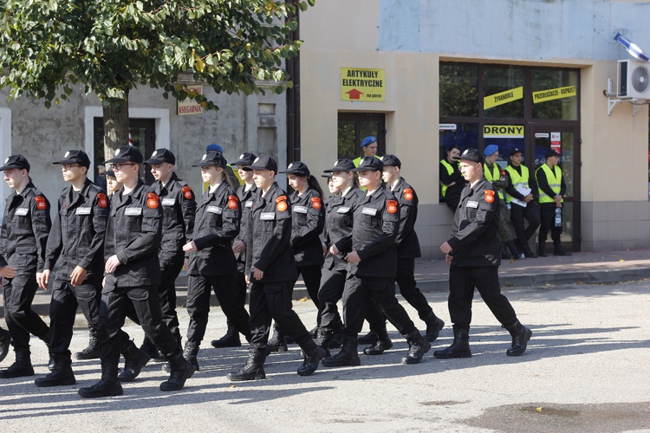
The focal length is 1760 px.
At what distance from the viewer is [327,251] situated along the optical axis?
17.1 metres

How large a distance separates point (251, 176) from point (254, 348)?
380 cm

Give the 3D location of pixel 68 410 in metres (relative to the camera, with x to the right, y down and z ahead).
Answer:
(-1.83, 1.38, 12.55)

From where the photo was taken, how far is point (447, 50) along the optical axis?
32.2 metres

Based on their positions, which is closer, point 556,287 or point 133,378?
point 133,378

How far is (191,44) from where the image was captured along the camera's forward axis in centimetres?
2118

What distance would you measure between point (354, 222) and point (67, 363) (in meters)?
3.02

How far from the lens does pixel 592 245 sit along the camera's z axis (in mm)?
34983

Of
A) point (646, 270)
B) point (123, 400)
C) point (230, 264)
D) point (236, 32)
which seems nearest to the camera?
point (123, 400)

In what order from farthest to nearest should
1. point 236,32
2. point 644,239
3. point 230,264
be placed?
1. point 644,239
2. point 236,32
3. point 230,264

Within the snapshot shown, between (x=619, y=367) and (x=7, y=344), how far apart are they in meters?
5.44

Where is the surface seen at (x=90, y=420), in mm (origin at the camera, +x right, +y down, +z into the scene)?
(-1597, 1391, 11966)

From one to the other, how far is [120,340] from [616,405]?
4.19 m

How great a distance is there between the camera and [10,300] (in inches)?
584

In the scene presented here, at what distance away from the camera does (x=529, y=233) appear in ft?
106

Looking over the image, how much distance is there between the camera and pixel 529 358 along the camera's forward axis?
15853 millimetres

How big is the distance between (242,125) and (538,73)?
7.42 metres

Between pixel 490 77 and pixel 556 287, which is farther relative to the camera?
pixel 490 77

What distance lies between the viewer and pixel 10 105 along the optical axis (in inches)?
1051

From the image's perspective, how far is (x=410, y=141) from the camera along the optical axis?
104ft

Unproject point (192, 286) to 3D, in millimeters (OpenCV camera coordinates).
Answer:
(-1166, 615, 15492)

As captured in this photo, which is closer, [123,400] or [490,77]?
[123,400]

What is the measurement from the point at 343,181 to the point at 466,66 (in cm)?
1758
